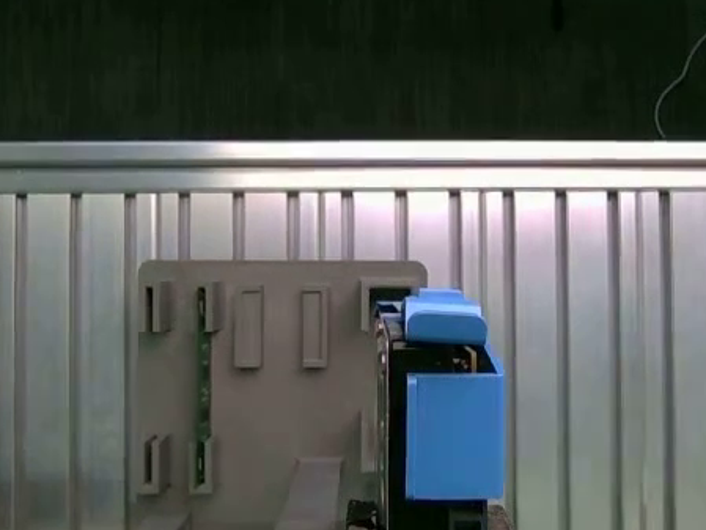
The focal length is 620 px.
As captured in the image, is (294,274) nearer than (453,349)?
No

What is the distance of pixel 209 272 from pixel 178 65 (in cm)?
95.5

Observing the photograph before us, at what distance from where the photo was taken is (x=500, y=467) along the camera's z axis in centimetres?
11.8

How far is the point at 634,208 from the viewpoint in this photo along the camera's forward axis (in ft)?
1.488

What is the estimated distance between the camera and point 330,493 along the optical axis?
37.2cm

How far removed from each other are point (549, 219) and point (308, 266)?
181mm

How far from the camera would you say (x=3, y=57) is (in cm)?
129.1

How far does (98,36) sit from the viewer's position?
1283mm

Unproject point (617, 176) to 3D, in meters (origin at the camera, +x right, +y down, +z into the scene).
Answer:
(0.198, -0.066, 0.453)

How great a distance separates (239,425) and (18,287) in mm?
189

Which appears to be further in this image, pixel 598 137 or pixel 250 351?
pixel 598 137

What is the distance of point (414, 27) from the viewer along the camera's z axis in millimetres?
1266

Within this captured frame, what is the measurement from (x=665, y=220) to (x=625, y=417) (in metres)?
0.151

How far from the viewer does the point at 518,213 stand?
17.92 inches

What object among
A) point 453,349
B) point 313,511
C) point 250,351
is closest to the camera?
point 453,349

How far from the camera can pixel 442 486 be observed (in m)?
0.118

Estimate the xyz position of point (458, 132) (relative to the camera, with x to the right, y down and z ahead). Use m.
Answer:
(0.216, -0.269, 1.258)

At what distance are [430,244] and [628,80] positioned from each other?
102.0 cm

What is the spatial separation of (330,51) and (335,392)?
0.975 m

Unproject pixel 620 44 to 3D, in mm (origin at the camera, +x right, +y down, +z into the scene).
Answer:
(558, -460, 1259)

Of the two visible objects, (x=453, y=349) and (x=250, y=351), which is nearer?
(x=453, y=349)

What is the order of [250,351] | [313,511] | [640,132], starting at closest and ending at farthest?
1. [313,511]
2. [250,351]
3. [640,132]

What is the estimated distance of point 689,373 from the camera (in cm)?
45.0
